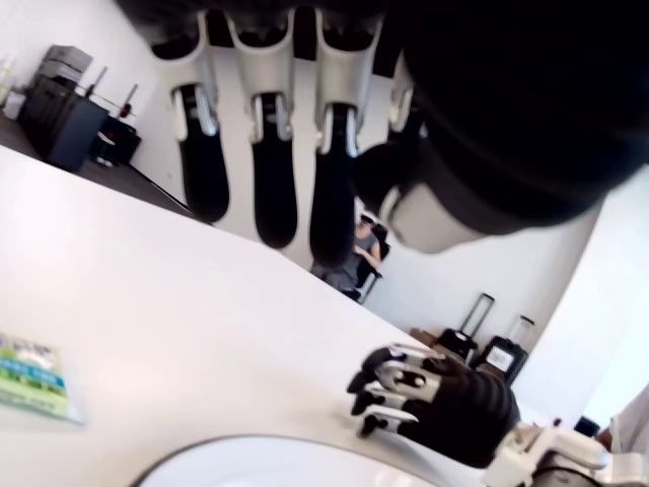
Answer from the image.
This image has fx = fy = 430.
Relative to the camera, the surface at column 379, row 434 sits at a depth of 0.275 metres.
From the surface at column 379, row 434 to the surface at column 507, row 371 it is 3.651 metres.
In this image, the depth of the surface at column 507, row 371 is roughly 3.391 metres.
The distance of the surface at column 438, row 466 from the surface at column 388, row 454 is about 0.046 metres.
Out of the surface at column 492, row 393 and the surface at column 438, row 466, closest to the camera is the surface at column 492, row 393.
